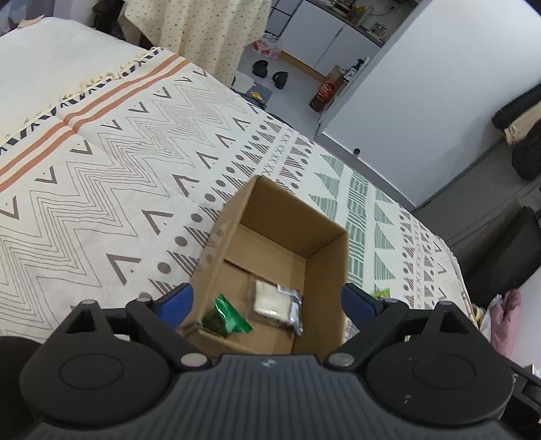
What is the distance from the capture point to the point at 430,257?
579mm

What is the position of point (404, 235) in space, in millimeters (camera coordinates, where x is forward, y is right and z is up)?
(580, 353, -25)

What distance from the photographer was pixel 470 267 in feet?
2.13

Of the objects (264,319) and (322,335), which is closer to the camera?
(322,335)

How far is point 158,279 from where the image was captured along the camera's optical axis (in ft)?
0.90

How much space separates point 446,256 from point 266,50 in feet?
7.38

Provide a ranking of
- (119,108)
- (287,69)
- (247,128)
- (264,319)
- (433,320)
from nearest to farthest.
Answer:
(433,320) → (264,319) → (119,108) → (247,128) → (287,69)

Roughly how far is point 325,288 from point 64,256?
326 millimetres

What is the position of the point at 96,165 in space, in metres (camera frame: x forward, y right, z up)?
(0.311, -0.259, 0.091)

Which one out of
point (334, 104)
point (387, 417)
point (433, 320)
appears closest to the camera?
point (387, 417)

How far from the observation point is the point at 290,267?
1.195 feet

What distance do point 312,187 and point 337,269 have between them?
0.810ft

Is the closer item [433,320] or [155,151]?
[433,320]

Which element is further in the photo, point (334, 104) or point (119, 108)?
point (334, 104)

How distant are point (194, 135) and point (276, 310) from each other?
0.34 m

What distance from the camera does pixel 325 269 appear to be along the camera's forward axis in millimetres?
330

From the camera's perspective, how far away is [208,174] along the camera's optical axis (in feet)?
1.32

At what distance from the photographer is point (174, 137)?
1.357 feet

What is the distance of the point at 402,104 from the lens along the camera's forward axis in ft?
3.84

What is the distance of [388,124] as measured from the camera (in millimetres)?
1293

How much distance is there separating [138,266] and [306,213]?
220 mm

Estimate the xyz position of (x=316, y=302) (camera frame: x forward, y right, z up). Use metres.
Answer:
(0.306, 0.063, -0.098)

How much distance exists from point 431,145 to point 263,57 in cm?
165.9
